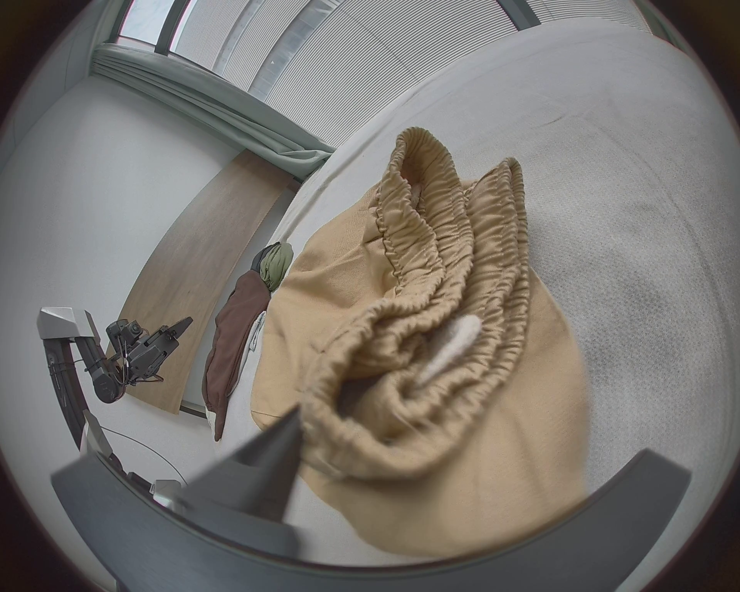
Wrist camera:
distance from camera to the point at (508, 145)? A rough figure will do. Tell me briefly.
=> In this image, the depth of the point at (508, 145) is roughly 11 centimeters.
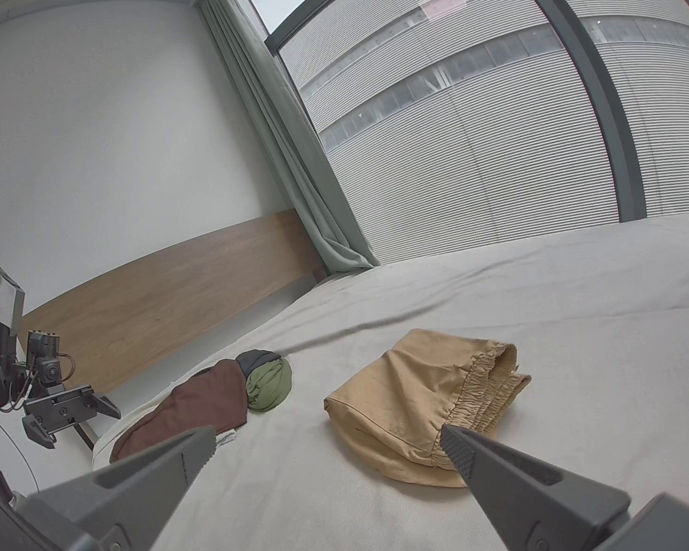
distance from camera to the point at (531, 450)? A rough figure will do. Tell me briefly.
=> In this image, the depth of the point at (531, 450) is roughly 18 centimeters.
